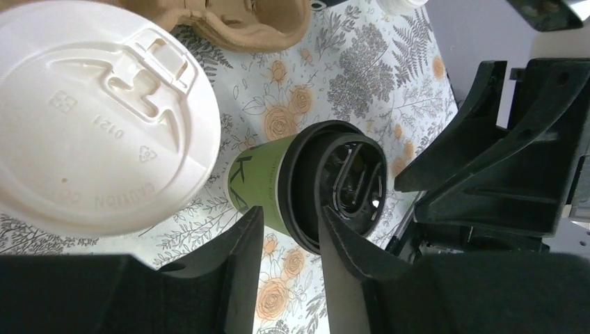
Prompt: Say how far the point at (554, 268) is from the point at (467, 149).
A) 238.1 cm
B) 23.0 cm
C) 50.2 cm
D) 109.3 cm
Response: B)

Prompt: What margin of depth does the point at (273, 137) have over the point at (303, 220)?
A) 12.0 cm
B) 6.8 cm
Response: A)

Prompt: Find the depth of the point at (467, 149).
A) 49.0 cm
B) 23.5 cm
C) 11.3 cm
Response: B)

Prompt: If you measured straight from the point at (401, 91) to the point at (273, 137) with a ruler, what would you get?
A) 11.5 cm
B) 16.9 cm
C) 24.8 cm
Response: C)

